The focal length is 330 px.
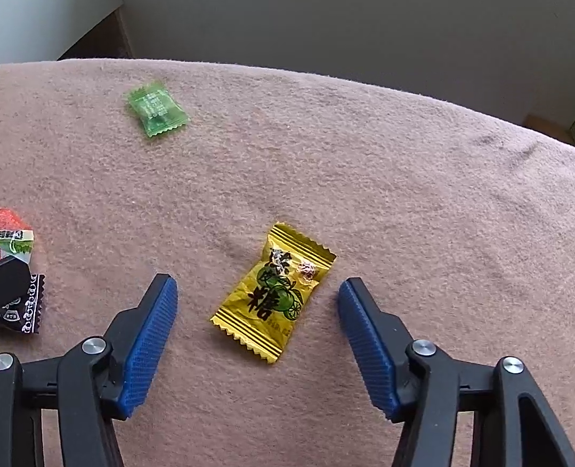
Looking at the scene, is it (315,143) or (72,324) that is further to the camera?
(315,143)

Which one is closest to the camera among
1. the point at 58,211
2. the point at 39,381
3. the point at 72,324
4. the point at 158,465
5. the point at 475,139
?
the point at 39,381

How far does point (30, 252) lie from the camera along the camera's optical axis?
121 mm

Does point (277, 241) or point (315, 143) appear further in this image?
point (315, 143)

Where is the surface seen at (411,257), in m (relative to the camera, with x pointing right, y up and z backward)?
(0.055, -0.012, -0.137)

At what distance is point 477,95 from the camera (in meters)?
0.583

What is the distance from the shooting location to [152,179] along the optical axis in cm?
15.2

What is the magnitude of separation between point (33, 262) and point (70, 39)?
59.5cm

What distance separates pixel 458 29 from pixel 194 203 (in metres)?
0.615

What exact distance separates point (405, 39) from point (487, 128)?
1.555 feet

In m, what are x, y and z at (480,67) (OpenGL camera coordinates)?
(0.407, 0.320, -0.524)

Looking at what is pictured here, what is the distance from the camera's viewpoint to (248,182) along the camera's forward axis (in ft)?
0.500

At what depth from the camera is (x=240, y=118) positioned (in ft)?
0.567

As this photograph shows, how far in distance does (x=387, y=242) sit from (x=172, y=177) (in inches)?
4.16

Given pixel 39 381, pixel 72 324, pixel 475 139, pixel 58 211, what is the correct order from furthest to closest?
pixel 475 139 > pixel 58 211 > pixel 72 324 > pixel 39 381

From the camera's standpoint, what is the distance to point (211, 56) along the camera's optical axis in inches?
25.84

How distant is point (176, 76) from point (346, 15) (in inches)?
18.99

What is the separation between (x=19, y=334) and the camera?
109mm

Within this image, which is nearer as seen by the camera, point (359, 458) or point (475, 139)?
point (359, 458)

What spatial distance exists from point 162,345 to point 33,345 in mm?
71

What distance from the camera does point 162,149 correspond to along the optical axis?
16.0 cm

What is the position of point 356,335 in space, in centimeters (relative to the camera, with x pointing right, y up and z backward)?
(2.3, -3.3, -10.2)

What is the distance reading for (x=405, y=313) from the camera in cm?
12.6
